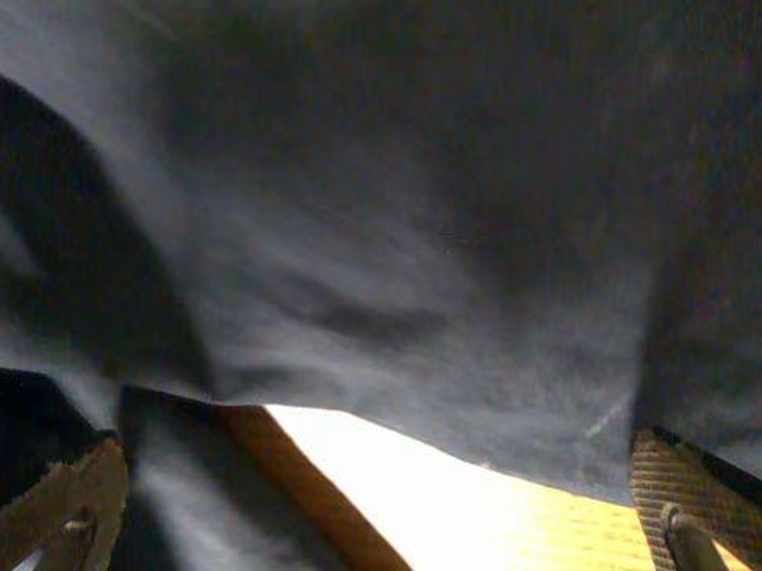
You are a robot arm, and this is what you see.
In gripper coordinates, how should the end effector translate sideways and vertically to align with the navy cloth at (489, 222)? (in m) Go 0.021 meters to the right and 0.042 meters up.
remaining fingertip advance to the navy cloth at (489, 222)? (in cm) 1.8 centimeters more.
